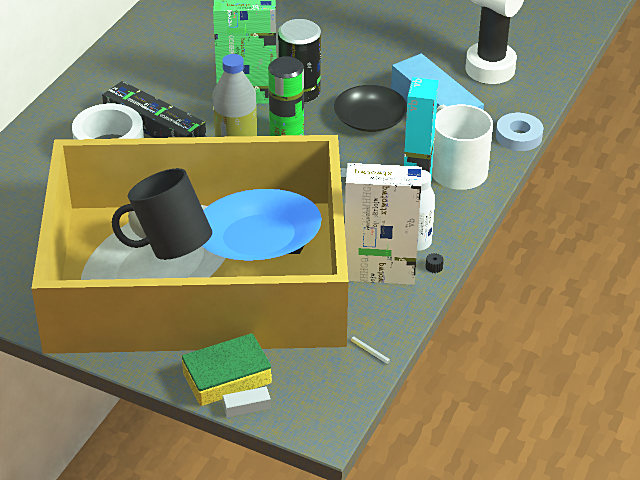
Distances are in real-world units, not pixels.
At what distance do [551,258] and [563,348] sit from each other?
27.6 cm

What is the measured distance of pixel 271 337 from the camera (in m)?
1.960

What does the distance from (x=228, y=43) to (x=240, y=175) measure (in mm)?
254

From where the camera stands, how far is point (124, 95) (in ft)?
7.612

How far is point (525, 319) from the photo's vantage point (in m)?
3.190

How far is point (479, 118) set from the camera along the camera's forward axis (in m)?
2.218

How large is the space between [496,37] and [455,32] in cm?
16.4

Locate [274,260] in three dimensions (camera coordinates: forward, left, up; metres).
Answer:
(2.096, 0.064, -0.029)

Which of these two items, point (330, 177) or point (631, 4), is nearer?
point (330, 177)

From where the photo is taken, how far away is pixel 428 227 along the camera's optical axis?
209.4cm

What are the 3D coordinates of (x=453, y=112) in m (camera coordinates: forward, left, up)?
(2.222, -0.198, 0.190)

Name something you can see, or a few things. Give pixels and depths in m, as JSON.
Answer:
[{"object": "block", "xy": [246, 401], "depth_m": 1.880}, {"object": "mug", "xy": [461, 146], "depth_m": 2.161}]

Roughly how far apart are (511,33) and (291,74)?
492mm

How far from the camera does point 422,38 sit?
250.3cm

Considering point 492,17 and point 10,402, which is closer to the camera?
point 492,17

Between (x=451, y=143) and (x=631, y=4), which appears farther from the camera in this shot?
(x=631, y=4)

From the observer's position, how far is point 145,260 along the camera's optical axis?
6.790 feet

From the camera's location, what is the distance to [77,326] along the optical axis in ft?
6.342
